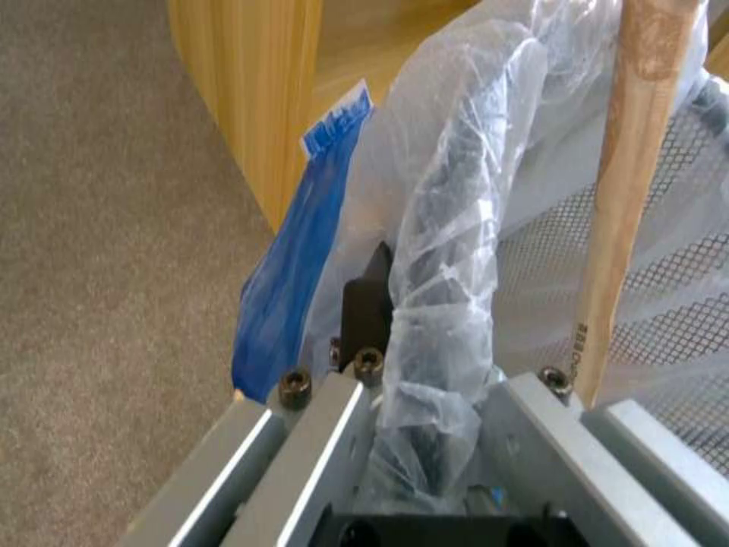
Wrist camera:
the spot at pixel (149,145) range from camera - 573mm
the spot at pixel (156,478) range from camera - 393mm
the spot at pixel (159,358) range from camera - 446mm
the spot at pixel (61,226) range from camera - 485mm
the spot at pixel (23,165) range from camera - 507mm
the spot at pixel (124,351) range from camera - 441mm
